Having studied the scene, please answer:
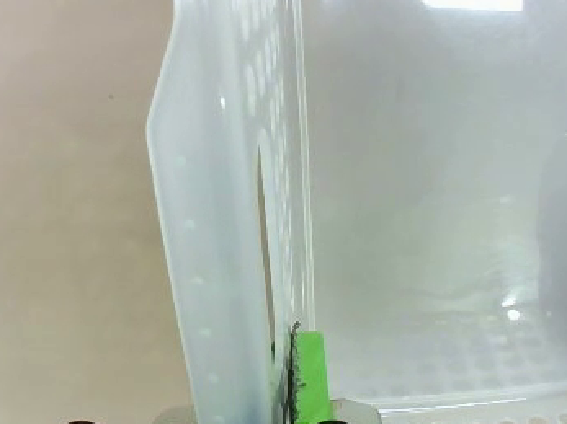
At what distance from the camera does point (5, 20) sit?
0.532 ft

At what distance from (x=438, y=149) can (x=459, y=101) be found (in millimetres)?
16

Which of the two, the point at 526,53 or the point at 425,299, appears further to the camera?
the point at 425,299

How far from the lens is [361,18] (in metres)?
0.157

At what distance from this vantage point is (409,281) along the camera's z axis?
0.637 feet

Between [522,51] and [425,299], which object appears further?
[425,299]

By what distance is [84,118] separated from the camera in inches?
6.90

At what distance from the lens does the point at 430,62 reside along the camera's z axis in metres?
0.161

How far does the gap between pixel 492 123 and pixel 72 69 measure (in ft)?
0.417

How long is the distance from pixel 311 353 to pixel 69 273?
4.34 inches

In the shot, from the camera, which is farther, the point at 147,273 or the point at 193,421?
the point at 147,273

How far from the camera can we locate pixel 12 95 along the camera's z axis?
173 mm

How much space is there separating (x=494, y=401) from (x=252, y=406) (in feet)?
0.500

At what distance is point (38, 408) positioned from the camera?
235mm

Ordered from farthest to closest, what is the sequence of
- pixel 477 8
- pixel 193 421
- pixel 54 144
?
pixel 54 144 → pixel 477 8 → pixel 193 421

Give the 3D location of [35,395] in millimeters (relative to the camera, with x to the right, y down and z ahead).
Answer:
(-107, 79, 231)

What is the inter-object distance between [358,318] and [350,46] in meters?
0.093

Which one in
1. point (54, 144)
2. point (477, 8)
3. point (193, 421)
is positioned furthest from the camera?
point (54, 144)

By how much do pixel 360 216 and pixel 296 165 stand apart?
0.089 ft

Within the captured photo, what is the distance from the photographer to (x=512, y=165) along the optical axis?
0.172 m

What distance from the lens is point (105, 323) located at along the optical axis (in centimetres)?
21.0

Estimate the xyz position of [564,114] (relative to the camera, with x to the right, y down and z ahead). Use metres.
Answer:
(0.086, -0.030, 0.166)

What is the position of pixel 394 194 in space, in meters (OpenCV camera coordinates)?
(0.035, -0.005, 0.182)
